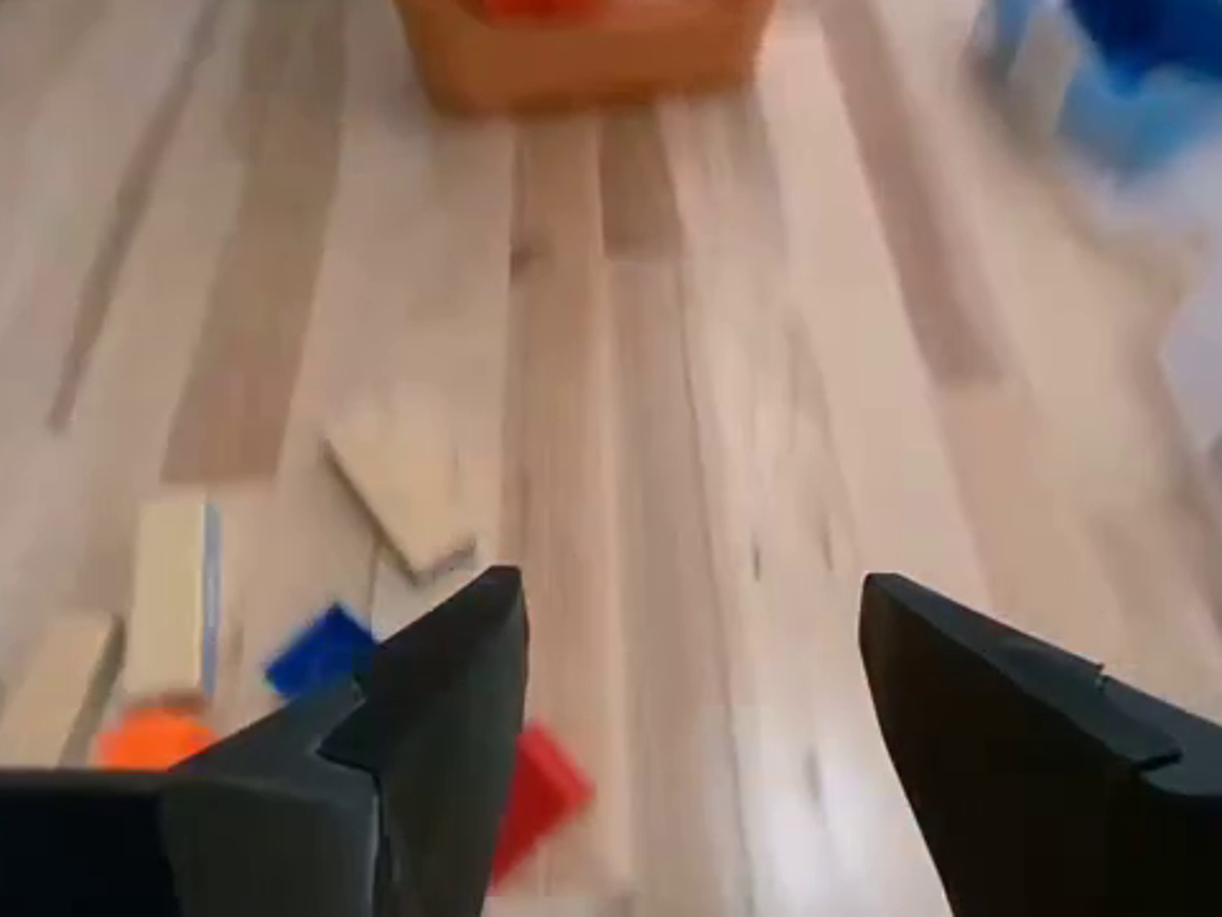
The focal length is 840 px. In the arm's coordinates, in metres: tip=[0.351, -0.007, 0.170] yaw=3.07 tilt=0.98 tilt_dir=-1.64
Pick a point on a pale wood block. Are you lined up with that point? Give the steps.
Pale wood block: pixel (393, 449)
Where the gripper would land if it went straight down: (674, 860)
Gap right in the picture ≈ -0.102 m
Gap up in the picture ≈ 0.136 m
Picture right, in the arm's axes = (cos(yaw), sin(yaw)) = (cos(3.07), sin(3.07)) = (-0.997, 0.072)
Picture up, in the arm's axes = (-sin(yaw), cos(yaw)) = (-0.072, -0.997)
Move = gap right · picture right + gap up · picture up = -0.102 · (-0.997, 0.072) + 0.136 · (-0.072, -0.997) = (0.092, -0.143) m
New position = tip + move = (0.351, -0.007) + (0.092, -0.143) = (0.443, -0.150) m
Length of the move = √(0.092² + (-0.143)²) = 0.170 m
Lined up (within 0.02 m)? 0.170 ≥ 0.02, so no
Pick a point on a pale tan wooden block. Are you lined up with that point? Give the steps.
Pale tan wooden block: pixel (52, 701)
Where the gripper would land if it went straight down: (674, 860)
Gap right in the picture ≈ -0.197 m
Gap up in the picture ≈ 0.042 m
Picture right, in the arm's axes = (cos(yaw), sin(yaw)) = (cos(3.07), sin(3.07)) = (-0.997, 0.072)
Picture up, in the arm's axes = (-sin(yaw), cos(yaw)) = (-0.072, -0.997)
Move = gap right · picture right + gap up · picture up = -0.197 · (-0.997, 0.072) + 0.042 · (-0.072, -0.997) = (0.193, -0.056) m
New position = tip + move = (0.351, -0.007) + (0.193, -0.056) = (0.544, -0.063) m
Length of the move = √(0.193² + (-0.056)²) = 0.201 m
Lined up (within 0.02 m)? 0.201 ≥ 0.02, so no
